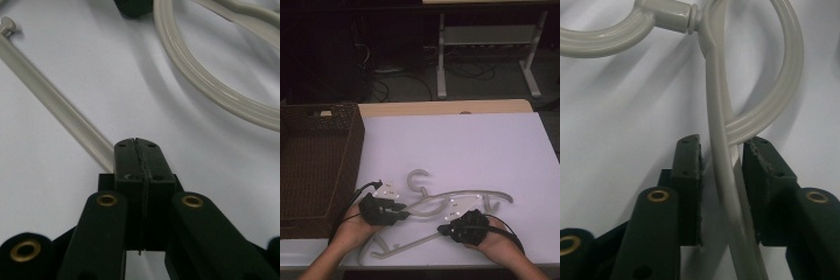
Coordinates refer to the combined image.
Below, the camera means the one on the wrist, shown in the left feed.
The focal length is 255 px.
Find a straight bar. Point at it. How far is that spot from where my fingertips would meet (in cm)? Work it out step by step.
Where the fingertips would meet: pixel (129, 154), depth ≈ 11.2 cm
Straight bar: pixel (55, 98), depth ≈ 14.5 cm
Forward = object depth - fingertip depth = 14.5 - 11.2 = 3.3 cm
Right of the fingertips ≈ -3.9 cm
Down from the fingertips ≈ -3.0 cm
Straight-line distance = √(forward² + right² + down²) = √(3.3² + (-3.9)² + (-3.0)²) = 5.9 cm
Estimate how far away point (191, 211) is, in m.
0.07
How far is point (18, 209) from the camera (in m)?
0.11
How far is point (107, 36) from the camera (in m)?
0.17
